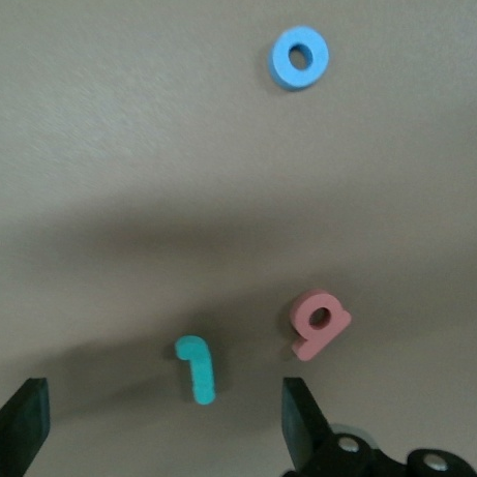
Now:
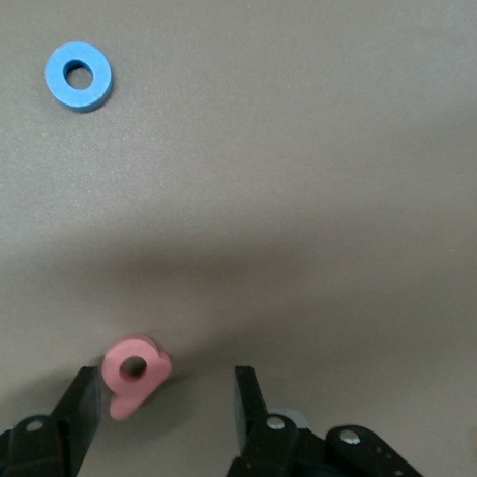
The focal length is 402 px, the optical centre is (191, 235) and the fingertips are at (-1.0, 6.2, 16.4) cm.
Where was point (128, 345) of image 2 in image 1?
[319, 297]
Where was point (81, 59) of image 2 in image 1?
[305, 43]
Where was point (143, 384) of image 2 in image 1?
[326, 333]
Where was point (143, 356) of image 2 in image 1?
[329, 308]
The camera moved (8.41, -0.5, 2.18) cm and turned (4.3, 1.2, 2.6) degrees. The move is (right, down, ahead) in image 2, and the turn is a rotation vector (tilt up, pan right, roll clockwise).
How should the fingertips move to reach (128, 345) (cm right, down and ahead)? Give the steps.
Same point in image 1: (319, 297)
Lens distortion: small
Corrected for the turn = (319, 297) rotated by (-4.3, -1.2, -2.6) degrees = (315, 322)
Parallax in x = 315 - 128 = 187 px
Pixels from centre = 315 - 191 = 124 px
Depth = (focal length × move right - pixels from centre × move ahead) / parallax = (402 × 8.41 - 124 × 2.18) / 187 = (3380.82 - 270.32) / 187 = 3110.5 / 187 = 16.6 cm
Right of the camera = (x - centre x) × depth / focal length = (128 - 191) × 16.6 / 402 = -2.6 cm
Down from the camera = (y - centre y) × depth / focal length = (345 - 235) × 16.6 / 402 = 4.5 cm
From the fingertips = (right, down, depth) - fingertips = (-2.6, 4.5, 16.6) - (-1.0, 6.2, 16.4) = (-1.6, -1.7, 0.2) cm
If I closed now, would that point be between the fingertips? maybe
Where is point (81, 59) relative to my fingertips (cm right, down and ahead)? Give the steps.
Same point in image 1: (305, 43)
Lens distortion: small
Corrected for the turn = (305, 43) rotated by (-4.3, -1.2, -2.6) degrees = (285, 75)
Parallax in x = 285 - 81 = 204 px
Pixels from centre = 285 - 191 = 94 px
Depth = (focal length × move right - pixels from centre × move ahead) / parallax = (402 × 8.41 - 94 × 2.18) / 204 = (3380.82 - 204.92) / 204 = 3175.9 / 204 = 15.6 cm
Right of the camera = (x - centre x) × depth / focal length = (81 - 191) × 15.6 / 402 = -4.3 cm
Down from the camera = (y - centre y) × depth / focal length = (59 - 235) × 15.6 / 402 = -6.8 cm
From the fingertips = (right, down, depth) - fingertips = (-4.3, -6.8, 15.6) - (-1.0, 6.2, 16.4) = (-3.3, -13.0, -0.8) cm
If I closed now, would that point be between the fingertips? no
